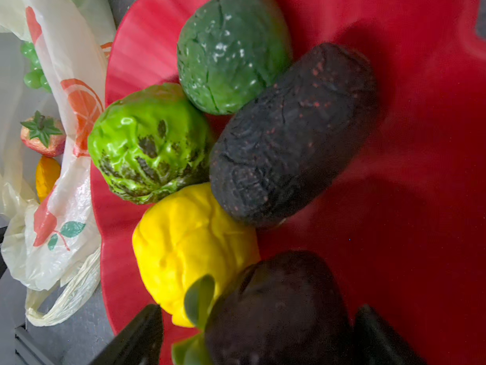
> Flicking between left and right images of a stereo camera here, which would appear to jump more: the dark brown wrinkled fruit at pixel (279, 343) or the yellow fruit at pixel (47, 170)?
The dark brown wrinkled fruit.
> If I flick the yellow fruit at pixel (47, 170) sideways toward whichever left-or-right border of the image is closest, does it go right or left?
Left.
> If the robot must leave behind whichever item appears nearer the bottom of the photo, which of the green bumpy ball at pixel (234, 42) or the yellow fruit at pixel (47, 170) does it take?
The green bumpy ball.
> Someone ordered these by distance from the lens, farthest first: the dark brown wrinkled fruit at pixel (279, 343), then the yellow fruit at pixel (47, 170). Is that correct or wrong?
Wrong.
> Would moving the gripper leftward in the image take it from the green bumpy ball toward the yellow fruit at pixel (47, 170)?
Yes.
